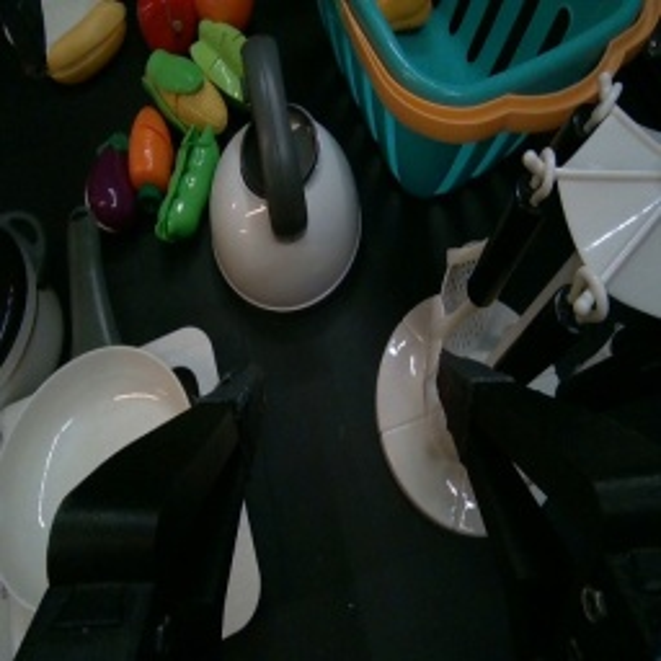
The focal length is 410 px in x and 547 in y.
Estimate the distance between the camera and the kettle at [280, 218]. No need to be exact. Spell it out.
Two hundred forty-eight millimetres

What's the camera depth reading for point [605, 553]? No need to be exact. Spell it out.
Seventy-one millimetres

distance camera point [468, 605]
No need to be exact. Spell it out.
Two hundred sixty-one millimetres

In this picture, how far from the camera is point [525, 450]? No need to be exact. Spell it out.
Ninety-two millimetres

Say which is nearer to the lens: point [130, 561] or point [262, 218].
Point [130, 561]

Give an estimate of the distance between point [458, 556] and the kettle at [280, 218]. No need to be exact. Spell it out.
Two hundred three millimetres

